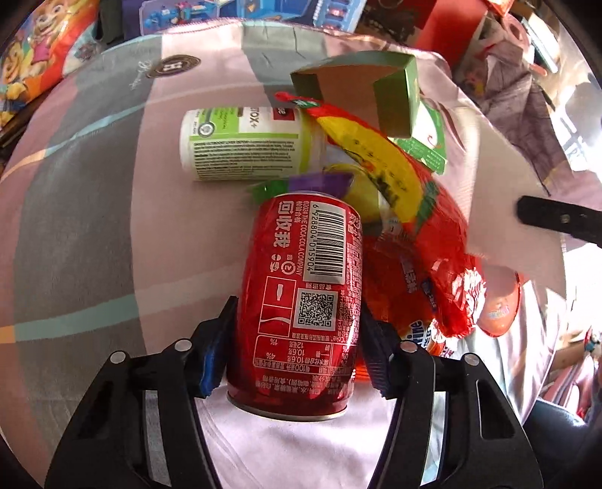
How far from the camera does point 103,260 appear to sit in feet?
0.381

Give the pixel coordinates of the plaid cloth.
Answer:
(75, 225)

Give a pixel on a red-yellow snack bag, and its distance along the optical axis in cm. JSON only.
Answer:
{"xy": [414, 225], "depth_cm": 10.3}

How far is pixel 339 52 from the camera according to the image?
313mm

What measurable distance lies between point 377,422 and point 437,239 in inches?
4.64

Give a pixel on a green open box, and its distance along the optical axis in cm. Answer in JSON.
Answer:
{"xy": [358, 94], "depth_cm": 14.2}

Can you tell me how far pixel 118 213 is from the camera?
0.131m

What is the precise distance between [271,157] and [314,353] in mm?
105

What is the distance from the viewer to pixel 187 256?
12.9cm

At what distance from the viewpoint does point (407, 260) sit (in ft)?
0.354

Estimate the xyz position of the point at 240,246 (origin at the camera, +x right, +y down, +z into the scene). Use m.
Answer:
(-0.032, 0.002, 0.138)

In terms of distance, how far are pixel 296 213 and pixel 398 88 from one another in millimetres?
124

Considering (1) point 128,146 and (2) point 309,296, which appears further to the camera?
(1) point 128,146

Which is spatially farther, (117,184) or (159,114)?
(159,114)

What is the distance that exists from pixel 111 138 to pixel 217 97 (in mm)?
119

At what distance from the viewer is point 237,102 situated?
198 millimetres

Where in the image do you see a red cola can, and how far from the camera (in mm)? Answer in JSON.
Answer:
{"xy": [301, 296], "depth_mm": 83}

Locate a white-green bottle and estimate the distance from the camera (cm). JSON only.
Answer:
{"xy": [245, 147], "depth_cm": 12.2}

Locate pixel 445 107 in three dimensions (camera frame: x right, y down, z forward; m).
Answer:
(0.257, -0.231, 0.277)

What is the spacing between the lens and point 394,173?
0.357 ft

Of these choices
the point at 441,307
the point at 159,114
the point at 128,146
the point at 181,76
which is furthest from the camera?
the point at 181,76

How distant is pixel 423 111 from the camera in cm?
22.0
